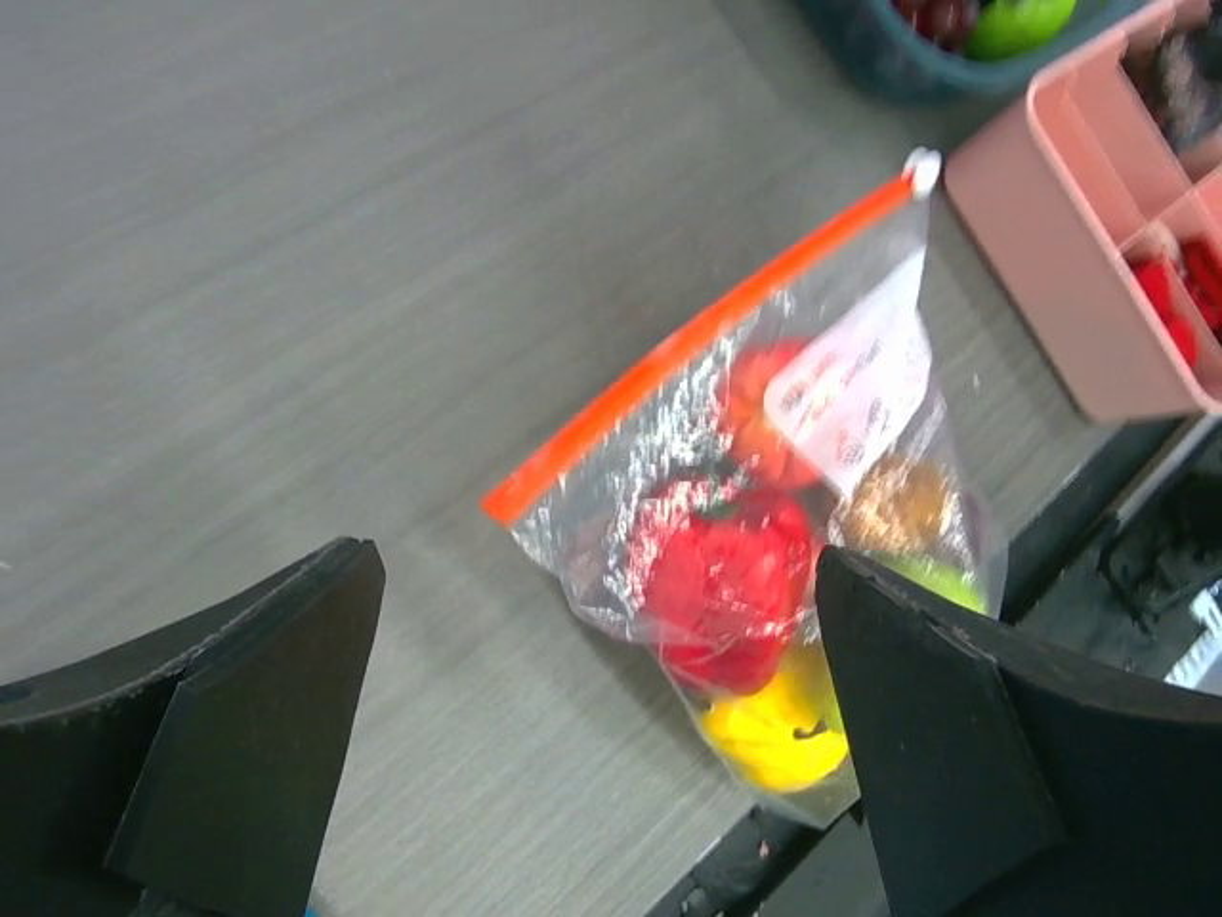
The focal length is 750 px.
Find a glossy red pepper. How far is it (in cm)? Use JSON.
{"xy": [722, 553], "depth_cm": 30.0}
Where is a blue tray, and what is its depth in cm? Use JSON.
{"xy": [871, 42], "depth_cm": 44.9}
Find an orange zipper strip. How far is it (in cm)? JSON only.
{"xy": [537, 476], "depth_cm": 28.7}
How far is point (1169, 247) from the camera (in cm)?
49.8
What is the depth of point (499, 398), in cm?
39.4
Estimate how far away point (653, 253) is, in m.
0.436
